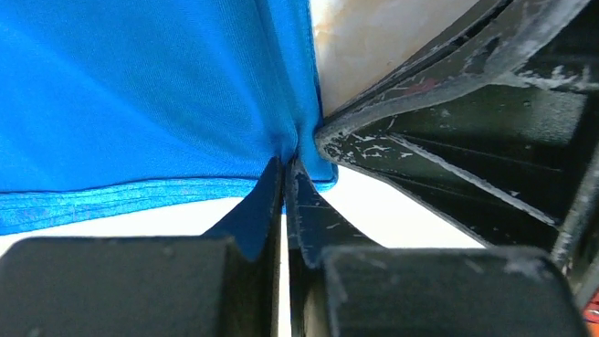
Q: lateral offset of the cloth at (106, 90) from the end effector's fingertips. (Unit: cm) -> left by 6.5
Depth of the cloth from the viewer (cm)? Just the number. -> 14.3
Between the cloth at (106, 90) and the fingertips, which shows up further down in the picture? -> the fingertips
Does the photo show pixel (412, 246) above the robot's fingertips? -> no
